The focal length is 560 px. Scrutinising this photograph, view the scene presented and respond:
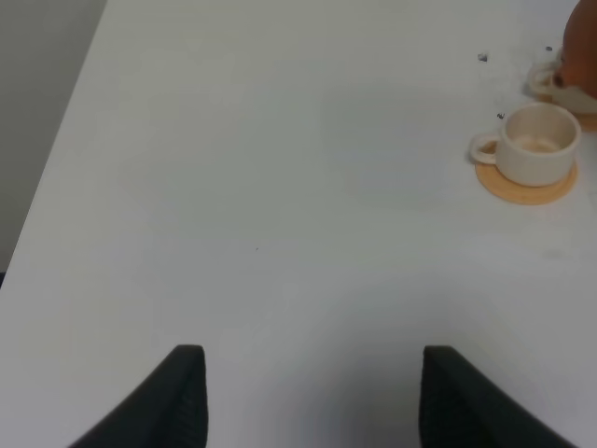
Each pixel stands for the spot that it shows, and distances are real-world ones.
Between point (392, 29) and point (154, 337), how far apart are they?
1.140 ft

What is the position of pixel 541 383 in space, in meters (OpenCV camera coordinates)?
(0.135, 0.088, 0.323)

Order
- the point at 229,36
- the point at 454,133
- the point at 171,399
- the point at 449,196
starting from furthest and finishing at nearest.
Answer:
the point at 229,36 > the point at 454,133 > the point at 449,196 > the point at 171,399

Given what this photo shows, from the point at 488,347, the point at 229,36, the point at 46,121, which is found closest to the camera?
the point at 488,347

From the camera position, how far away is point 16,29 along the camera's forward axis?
2.105 feet

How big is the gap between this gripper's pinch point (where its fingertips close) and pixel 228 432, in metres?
0.23

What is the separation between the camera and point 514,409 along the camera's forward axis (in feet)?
0.30

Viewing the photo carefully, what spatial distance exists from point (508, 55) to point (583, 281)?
221 millimetres

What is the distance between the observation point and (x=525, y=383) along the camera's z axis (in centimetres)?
32.5

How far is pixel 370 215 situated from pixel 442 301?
83 mm

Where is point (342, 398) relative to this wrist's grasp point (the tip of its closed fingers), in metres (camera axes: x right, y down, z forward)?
(0.020, 0.071, 0.210)

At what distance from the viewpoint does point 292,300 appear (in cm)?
37.6

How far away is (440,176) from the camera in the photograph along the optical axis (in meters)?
0.42

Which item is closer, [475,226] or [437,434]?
[437,434]

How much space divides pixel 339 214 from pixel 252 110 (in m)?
0.14

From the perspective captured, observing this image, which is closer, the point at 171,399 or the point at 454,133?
the point at 171,399

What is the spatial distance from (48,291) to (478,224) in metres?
0.31

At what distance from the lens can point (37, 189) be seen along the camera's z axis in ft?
1.54

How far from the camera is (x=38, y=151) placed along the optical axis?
2.488 feet

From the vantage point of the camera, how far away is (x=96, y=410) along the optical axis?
350 millimetres

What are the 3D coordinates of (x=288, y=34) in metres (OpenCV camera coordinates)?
(-0.014, -0.184, 0.544)

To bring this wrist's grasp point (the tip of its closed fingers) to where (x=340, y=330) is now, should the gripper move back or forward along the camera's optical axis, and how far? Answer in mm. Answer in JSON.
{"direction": "forward", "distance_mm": 235}

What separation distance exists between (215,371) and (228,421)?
33 mm

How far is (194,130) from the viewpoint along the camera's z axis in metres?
0.48

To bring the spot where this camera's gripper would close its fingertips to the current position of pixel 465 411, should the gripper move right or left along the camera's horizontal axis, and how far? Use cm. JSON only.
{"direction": "right", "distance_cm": 2.4}

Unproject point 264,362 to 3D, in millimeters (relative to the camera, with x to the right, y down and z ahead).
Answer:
(-24, 85, 353)

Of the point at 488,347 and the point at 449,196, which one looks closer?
the point at 488,347
